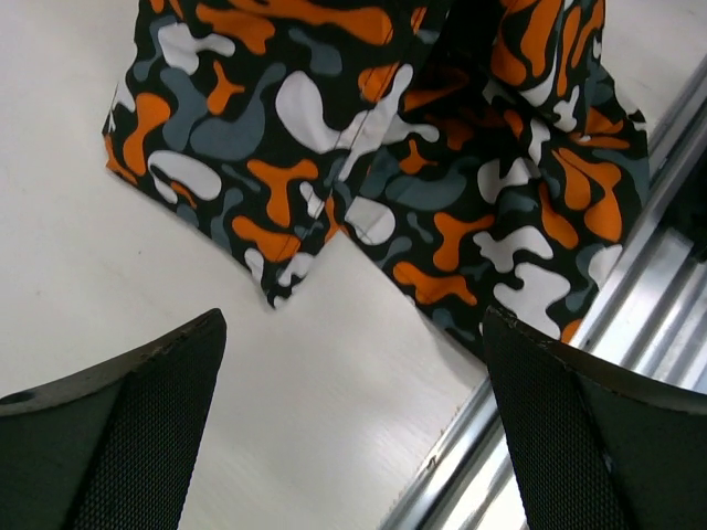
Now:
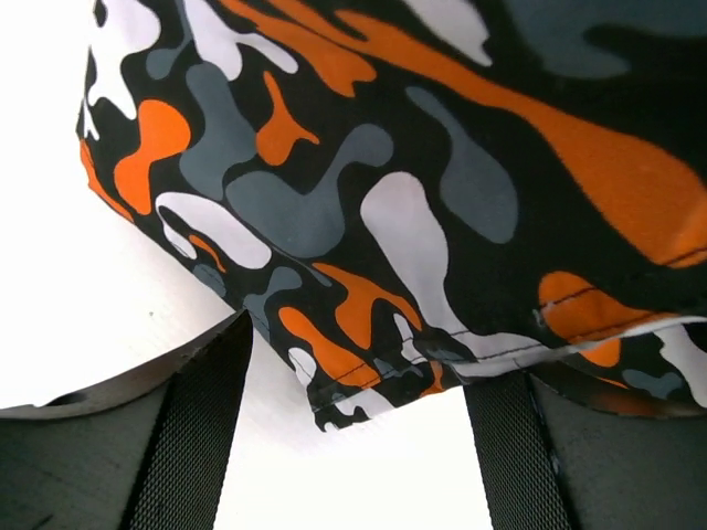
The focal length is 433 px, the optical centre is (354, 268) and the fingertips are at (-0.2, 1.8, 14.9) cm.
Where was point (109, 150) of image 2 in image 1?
[121, 135]
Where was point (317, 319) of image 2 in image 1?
[256, 218]
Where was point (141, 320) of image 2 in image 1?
[133, 255]
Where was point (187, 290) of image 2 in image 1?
[170, 229]
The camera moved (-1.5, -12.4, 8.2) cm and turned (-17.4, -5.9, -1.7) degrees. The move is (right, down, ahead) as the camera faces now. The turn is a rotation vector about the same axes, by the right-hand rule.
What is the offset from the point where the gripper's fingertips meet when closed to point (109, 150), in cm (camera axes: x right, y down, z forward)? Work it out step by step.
Match in image 1: (121, 135)
Lens distortion: small
Without the rotation = (121, 135) rotated by (17.4, 5.9, 1.7) degrees = (151, -24)
Shift in y = -24 - 150 = -174 px
Pixels from centre = -24 - 268 = -292 px
Depth = (focal length * move down - pixels from centre * move ahead) / shift = (433 * (-12.4) - (-292) * 8.2) / (-174) = (-5369.2 - (-2394.4)) / (-174) = -2974.8 / (-174) = 17.1 cm
Right of the camera = (x - centre x) * depth / focal length = (109 - 354) * 17.1 / 433 = -9.7 cm
Down from the camera = (y - centre y) * depth / focal length = (150 - 268) * 17.1 / 433 = -4.7 cm
From the fingertips = (right, down, depth) - fingertips = (-9.7, -4.7, 17.1) - (-0.2, 1.8, 14.9) = (-9.5, -6.5, 2.2) cm
If I closed now, would that point be between the fingertips? no
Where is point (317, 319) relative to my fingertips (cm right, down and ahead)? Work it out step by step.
Match in image 1: (256, 218)
Lens distortion: small
Without the rotation = (256, 218) rotated by (17.4, 5.9, 1.7) degrees = (300, 75)
Shift in y = 75 - 319 = -244 px
Pixels from centre = 75 - 268 = -193 px
Depth = (focal length * move down - pixels from centre * move ahead) / shift = (433 * (-12.4) - (-193) * 8.2) / (-244) = (-5369.2 - (-1582.6)) / (-244) = -3786.6 / (-244) = 15.5 cm
Right of the camera = (x - centre x) * depth / focal length = (317 - 354) * 15.5 / 433 = -1.3 cm
Down from the camera = (y - centre y) * depth / focal length = (319 - 268) * 15.5 / 433 = 1.8 cm
From the fingertips = (right, down, depth) - fingertips = (-1.3, 1.8, 15.5) - (-0.2, 1.8, 14.9) = (-1.1, 0.0, 0.6) cm
If I closed now, would that point be between the fingertips? yes
